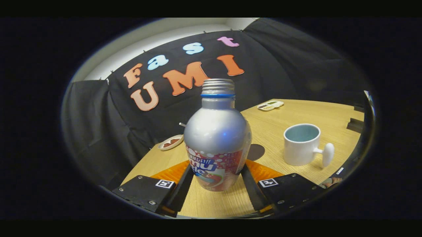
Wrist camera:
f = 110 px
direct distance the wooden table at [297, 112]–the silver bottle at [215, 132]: 0.460 meters
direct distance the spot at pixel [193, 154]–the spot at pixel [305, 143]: 0.161 meters
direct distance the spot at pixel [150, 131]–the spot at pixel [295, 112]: 1.004 meters
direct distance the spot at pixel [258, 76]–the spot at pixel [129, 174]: 1.125 meters
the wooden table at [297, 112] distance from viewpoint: 0.364 meters
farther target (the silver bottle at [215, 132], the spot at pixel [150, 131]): the spot at pixel [150, 131]
